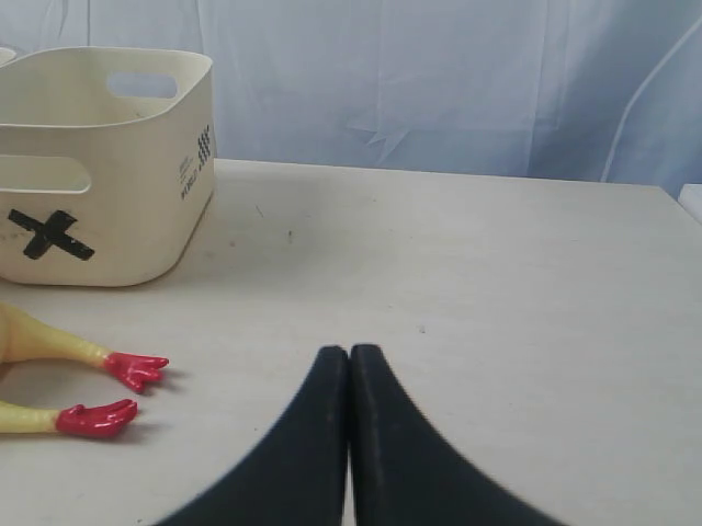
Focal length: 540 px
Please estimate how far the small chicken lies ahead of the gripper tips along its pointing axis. 220 millimetres
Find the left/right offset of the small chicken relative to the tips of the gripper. left by 212 millimetres
